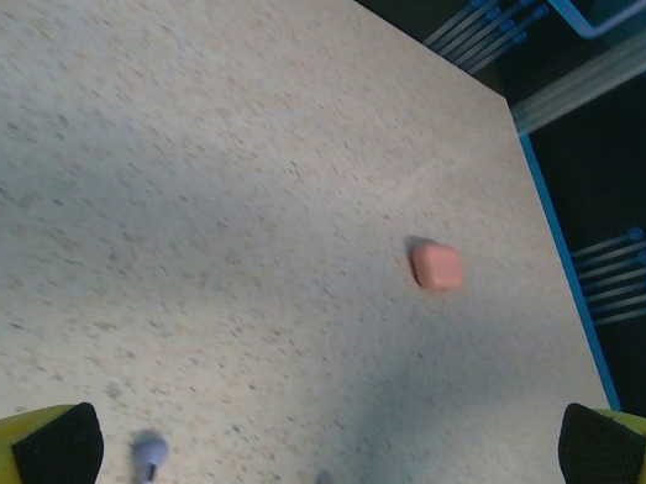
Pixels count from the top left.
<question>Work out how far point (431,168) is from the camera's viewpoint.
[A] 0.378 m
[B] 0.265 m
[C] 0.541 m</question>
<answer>[C]</answer>
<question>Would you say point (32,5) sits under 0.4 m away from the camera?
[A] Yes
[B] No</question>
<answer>[A]</answer>
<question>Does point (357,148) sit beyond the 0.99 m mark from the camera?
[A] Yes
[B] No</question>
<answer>[B]</answer>
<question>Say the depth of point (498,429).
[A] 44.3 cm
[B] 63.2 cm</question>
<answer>[A]</answer>
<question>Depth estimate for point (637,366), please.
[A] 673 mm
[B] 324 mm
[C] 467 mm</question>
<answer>[A]</answer>
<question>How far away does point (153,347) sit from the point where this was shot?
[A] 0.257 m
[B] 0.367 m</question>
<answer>[A]</answer>
